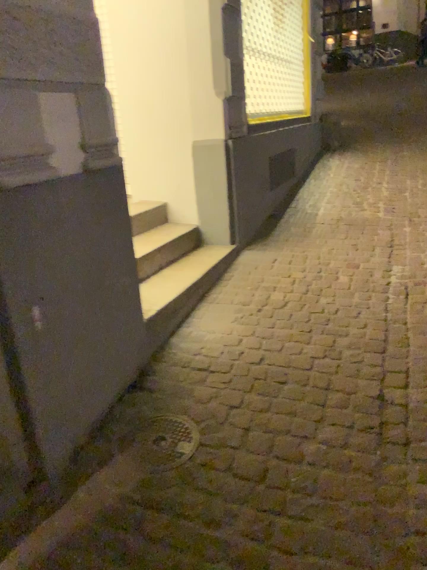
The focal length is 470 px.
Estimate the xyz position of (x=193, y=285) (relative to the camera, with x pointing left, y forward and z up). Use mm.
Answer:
(113, 2801, -37)

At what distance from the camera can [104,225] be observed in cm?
187

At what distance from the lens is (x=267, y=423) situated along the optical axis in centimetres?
183

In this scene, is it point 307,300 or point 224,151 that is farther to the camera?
point 224,151

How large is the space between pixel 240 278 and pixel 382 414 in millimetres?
1417

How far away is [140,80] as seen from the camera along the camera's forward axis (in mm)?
3416

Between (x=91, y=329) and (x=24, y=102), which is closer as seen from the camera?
(x=24, y=102)

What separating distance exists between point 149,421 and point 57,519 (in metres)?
0.50

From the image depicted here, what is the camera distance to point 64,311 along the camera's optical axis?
65.3 inches

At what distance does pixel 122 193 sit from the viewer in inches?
77.4

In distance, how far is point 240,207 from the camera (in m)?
3.47

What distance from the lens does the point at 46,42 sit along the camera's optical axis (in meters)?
1.46

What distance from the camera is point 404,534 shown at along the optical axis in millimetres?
1385

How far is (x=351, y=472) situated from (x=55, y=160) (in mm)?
1441

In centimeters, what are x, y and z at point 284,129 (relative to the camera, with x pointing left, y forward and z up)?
(-69, 448, 142)

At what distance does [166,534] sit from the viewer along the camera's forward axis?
1417 millimetres

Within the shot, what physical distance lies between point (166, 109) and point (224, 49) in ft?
1.89

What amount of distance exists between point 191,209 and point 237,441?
2.10 m

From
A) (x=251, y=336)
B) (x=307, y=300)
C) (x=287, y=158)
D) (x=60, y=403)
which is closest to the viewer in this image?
(x=60, y=403)

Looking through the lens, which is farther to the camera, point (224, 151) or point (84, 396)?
point (224, 151)

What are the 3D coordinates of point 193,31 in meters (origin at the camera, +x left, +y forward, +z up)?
(0.13, 3.10, 1.63)

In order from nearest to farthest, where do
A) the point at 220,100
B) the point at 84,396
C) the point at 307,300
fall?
1. the point at 84,396
2. the point at 307,300
3. the point at 220,100

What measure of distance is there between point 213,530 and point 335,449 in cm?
54
